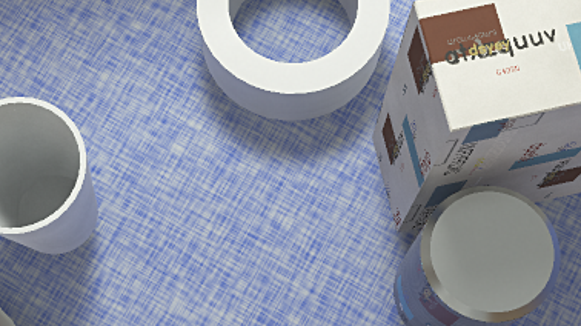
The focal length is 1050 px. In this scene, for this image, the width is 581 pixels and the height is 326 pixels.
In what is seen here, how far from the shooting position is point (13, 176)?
59.8 cm

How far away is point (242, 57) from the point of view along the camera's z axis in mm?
601

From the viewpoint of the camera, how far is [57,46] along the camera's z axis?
653 mm

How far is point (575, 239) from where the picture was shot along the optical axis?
0.62 meters

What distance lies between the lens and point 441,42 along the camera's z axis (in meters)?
0.45

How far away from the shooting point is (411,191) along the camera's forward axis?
0.55 meters

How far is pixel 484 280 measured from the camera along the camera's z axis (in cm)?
49.2

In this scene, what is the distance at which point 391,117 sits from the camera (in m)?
0.56
